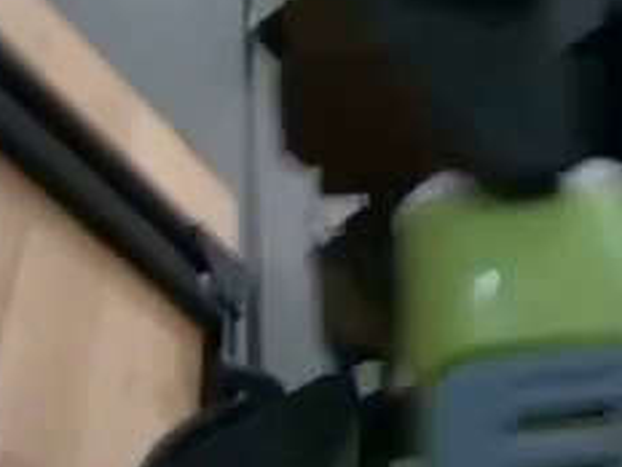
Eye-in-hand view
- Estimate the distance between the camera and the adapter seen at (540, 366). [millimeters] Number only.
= 92
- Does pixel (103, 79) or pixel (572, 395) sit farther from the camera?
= pixel (103, 79)
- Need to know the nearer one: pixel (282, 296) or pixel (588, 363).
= pixel (588, 363)
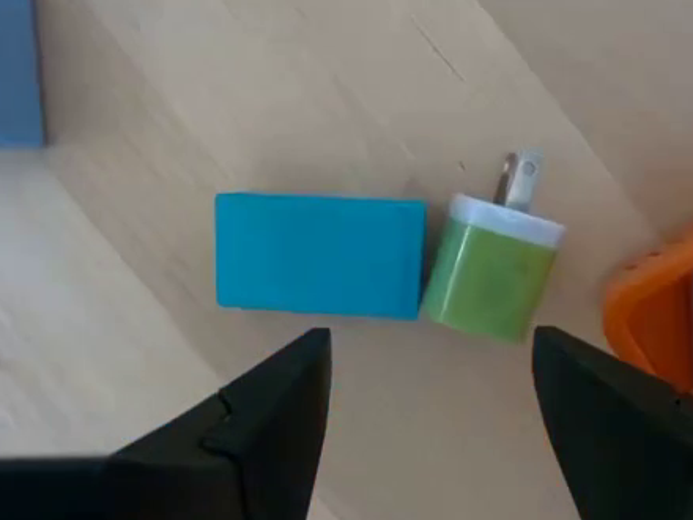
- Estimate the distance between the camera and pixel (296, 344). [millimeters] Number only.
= 96
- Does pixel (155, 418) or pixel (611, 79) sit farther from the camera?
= pixel (155, 418)
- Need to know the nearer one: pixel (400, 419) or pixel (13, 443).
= pixel (400, 419)
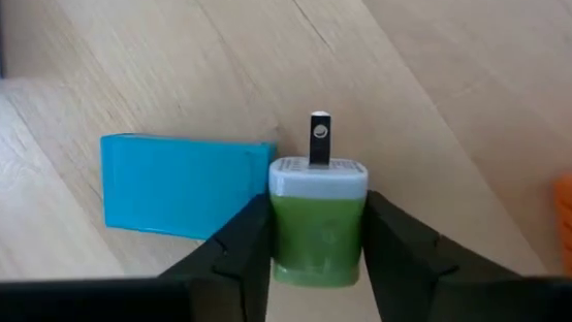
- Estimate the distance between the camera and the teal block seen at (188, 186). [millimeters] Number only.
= 116
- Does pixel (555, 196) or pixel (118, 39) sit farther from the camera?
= pixel (118, 39)
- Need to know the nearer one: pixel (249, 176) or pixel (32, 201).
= pixel (249, 176)
